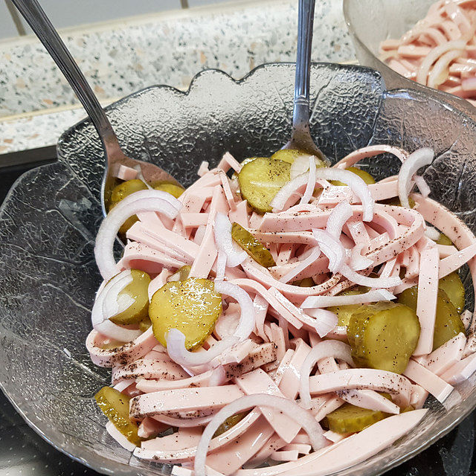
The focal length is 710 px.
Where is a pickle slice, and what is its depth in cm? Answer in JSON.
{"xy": [185, 310], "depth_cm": 31.0}
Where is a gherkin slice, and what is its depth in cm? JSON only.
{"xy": [383, 336], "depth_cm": 29.8}
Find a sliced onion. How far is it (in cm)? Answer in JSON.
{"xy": [347, 299], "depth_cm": 31.7}
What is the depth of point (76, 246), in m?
0.378
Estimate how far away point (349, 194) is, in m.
0.350
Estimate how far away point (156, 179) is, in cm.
40.3
